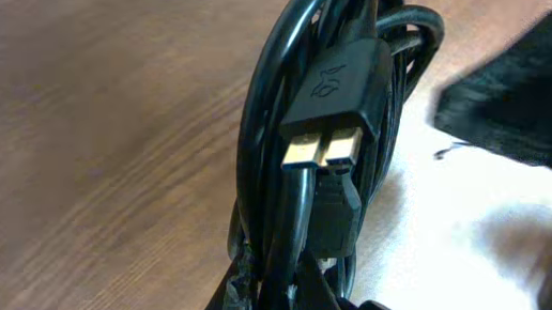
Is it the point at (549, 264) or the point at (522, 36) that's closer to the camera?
the point at (522, 36)

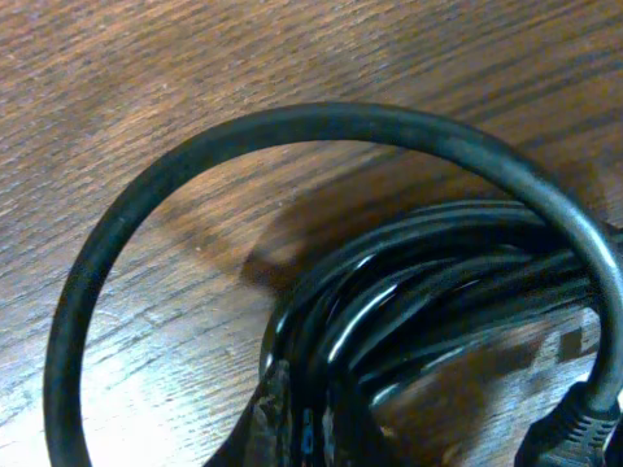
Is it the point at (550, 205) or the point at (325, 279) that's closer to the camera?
the point at (550, 205)

